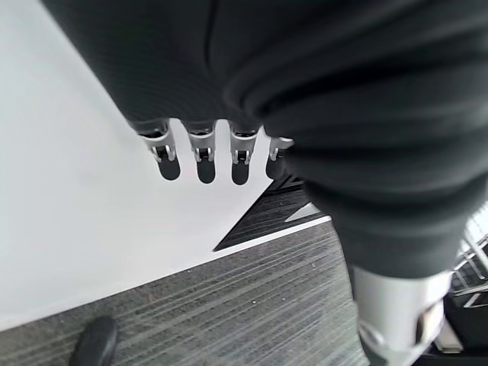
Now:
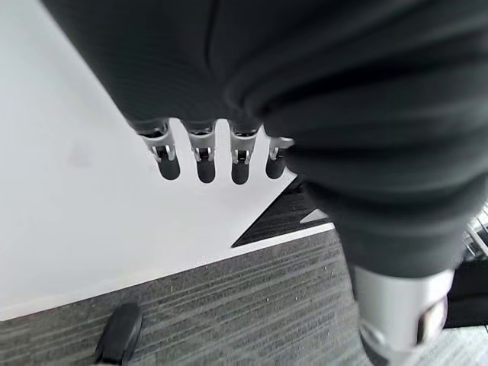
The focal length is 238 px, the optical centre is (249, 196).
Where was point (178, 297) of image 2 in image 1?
[158, 306]
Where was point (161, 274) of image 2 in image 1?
[139, 282]
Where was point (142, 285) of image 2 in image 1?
[119, 295]
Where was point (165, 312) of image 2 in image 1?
[143, 323]
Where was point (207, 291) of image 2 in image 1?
[189, 297]
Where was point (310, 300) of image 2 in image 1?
[298, 300]
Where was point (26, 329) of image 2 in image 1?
out of view
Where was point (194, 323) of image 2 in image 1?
[175, 333]
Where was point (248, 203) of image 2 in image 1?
[226, 207]
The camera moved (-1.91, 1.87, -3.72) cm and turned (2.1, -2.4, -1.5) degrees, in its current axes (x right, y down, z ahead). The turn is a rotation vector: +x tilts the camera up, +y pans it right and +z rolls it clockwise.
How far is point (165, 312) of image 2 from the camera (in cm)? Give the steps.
Match in image 1: (143, 323)
Lens distortion: small
Without the rotation = (143, 323) rotated by (-2.1, 2.4, 1.5) degrees = (149, 329)
Parallax in y = 329 - 312 = 17 px
Pixels from centre = 329 - 196 = 133 px
Depth = (focal length × move down - pixels from centre × move ahead) / parallax = (238 × 1.87 - 133 × (-3.72)) / 17 = (445.06 - (-494.76)) / 17 = 939.82 / 17 = 55.3 cm
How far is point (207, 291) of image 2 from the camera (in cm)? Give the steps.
Match in image 1: (189, 297)
Lens distortion: small
Without the rotation = (189, 297) rotated by (-2.1, 2.4, 1.5) degrees = (196, 305)
Parallax in y = 305 - 291 = 14 px
Pixels from centre = 305 - 196 = 109 px
Depth = (focal length × move down - pixels from centre × move ahead) / parallax = (238 × 1.87 - 109 × (-3.72)) / 14 = (445.06 - (-405.48)) / 14 = 850.54 / 14 = 60.8 cm
